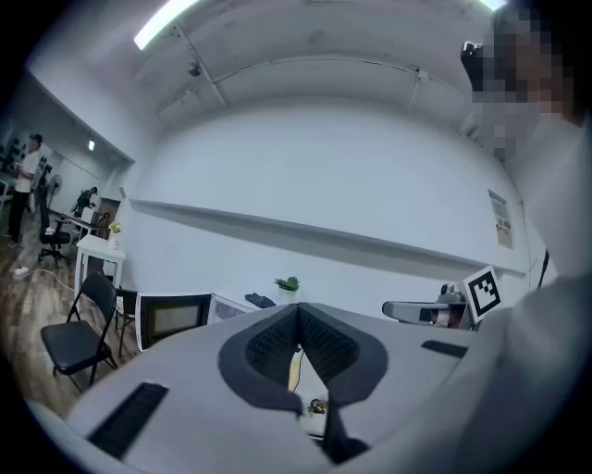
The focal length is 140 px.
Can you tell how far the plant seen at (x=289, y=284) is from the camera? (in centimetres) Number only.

75.2

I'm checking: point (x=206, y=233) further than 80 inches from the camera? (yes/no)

No

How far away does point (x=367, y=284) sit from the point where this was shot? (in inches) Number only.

31.8

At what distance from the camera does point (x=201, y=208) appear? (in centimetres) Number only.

100.5

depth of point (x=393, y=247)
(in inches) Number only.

30.9

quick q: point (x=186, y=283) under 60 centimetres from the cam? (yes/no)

No

